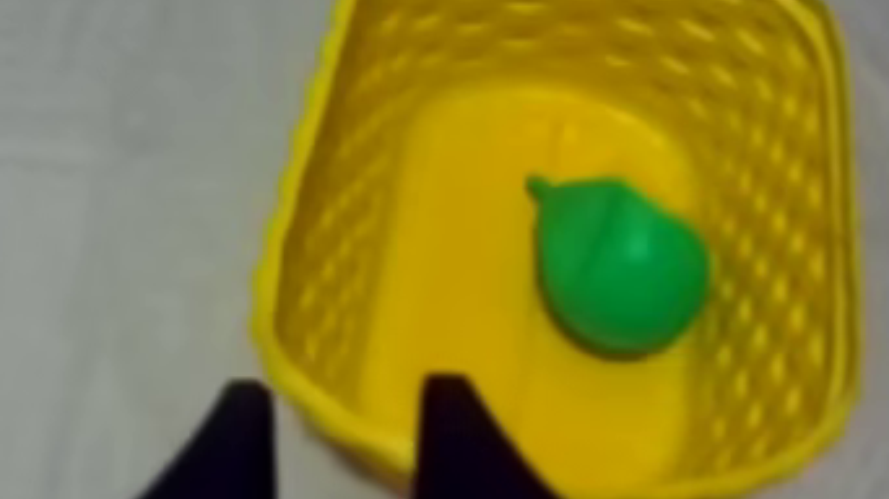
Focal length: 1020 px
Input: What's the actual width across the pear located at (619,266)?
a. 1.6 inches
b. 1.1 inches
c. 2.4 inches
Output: c
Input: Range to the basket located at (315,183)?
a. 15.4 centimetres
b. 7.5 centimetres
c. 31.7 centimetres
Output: c
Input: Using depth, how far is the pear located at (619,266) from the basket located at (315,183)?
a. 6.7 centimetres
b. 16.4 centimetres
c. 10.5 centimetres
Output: c
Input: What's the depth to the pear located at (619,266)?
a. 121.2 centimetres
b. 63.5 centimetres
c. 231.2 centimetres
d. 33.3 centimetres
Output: d
